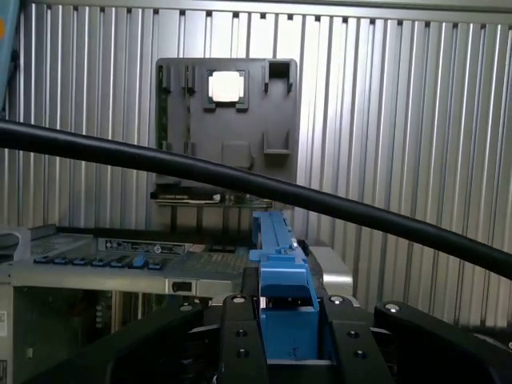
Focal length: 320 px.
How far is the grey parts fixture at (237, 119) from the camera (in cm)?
45.7
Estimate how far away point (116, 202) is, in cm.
47.4
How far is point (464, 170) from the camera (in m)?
0.464
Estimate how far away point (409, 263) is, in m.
0.471
